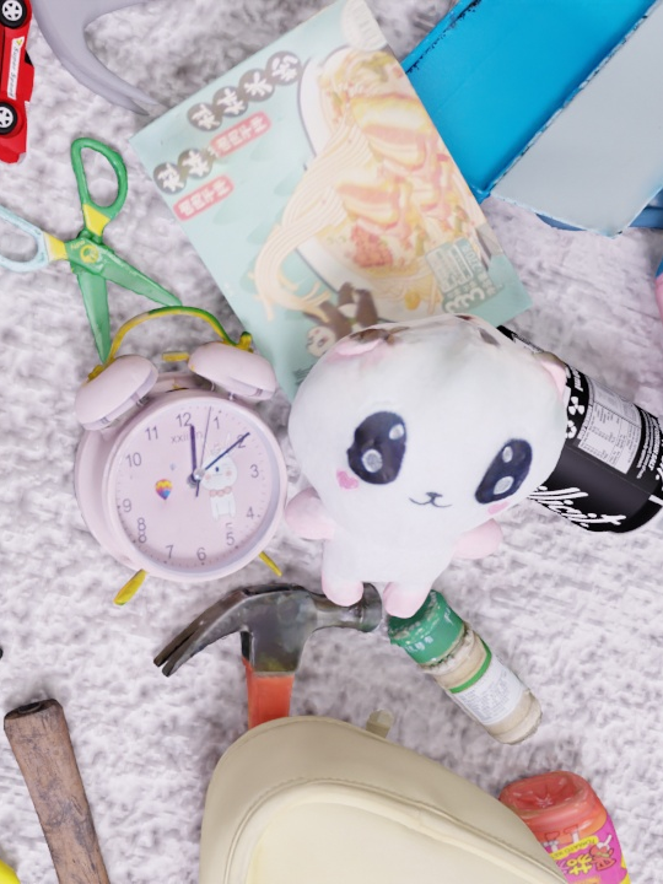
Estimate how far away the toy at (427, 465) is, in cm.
59.1
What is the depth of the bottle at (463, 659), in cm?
68.8
